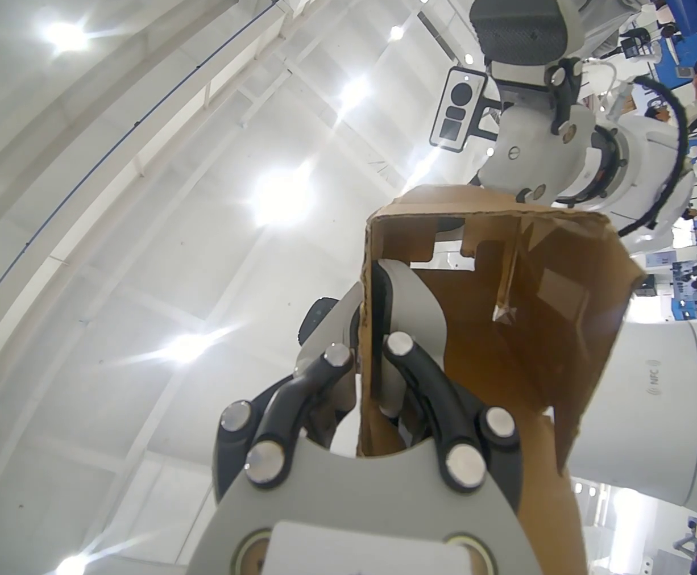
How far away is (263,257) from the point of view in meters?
3.850

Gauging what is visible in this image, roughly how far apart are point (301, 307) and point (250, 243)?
115.0 cm

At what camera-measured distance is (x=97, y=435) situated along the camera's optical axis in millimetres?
3281

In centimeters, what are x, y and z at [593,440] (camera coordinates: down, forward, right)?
(17.9, 29.4, 28.6)

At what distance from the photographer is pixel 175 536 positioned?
11.591ft

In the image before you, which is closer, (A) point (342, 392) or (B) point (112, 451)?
(A) point (342, 392)

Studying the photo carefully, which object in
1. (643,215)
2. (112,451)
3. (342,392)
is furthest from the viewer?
(112,451)

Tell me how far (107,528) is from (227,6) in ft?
23.504

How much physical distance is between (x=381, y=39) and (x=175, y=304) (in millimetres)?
5024

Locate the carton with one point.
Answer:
(501, 355)

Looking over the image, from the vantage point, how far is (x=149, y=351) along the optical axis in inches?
137.36

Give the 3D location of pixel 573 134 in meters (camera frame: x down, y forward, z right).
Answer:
(-0.098, 0.159, 0.145)

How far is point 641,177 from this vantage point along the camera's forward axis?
191mm

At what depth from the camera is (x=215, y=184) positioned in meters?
3.650

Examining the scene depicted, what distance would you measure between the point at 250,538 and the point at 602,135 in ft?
0.959

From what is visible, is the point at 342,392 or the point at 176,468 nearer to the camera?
the point at 342,392

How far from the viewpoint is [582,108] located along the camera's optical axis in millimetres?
153

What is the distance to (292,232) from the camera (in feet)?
12.839
